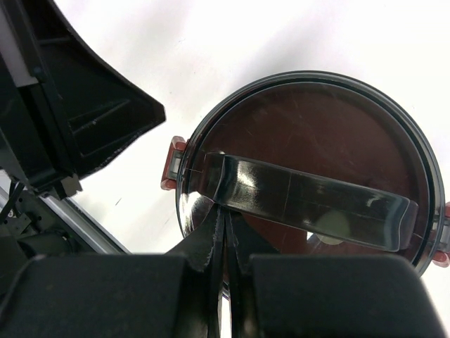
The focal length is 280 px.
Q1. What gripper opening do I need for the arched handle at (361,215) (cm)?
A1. about 2.2 cm

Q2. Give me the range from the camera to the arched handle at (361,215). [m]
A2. about 0.107 m

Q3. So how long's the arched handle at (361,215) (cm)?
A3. about 9.4 cm

